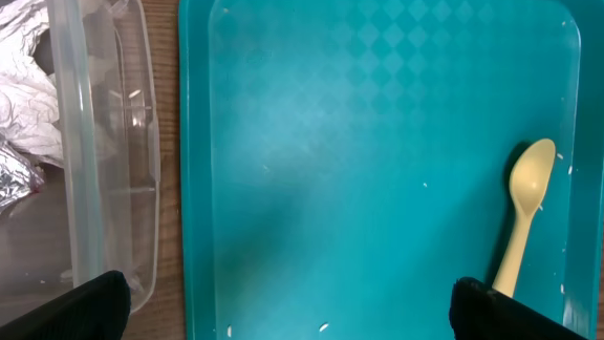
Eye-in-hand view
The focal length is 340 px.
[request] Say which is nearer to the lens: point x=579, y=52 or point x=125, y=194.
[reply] point x=125, y=194
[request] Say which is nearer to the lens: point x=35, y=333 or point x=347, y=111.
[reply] point x=35, y=333
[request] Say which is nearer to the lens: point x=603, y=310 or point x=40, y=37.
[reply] point x=40, y=37
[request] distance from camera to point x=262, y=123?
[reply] about 0.209 m
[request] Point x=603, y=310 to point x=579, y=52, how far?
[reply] about 0.212 m
